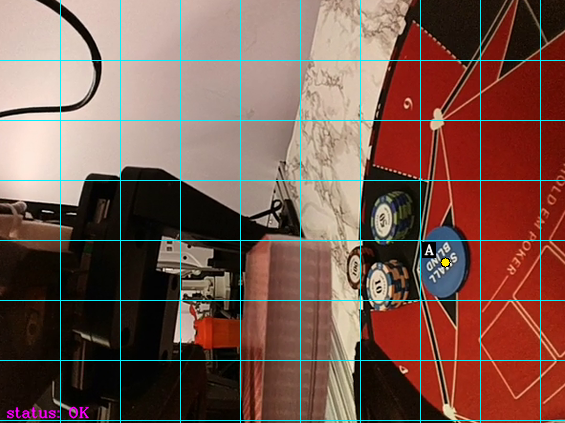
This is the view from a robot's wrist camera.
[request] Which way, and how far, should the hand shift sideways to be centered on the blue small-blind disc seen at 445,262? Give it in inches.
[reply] 4.3 inches to the right
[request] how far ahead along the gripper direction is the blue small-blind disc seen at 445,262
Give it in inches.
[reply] 3.7 inches
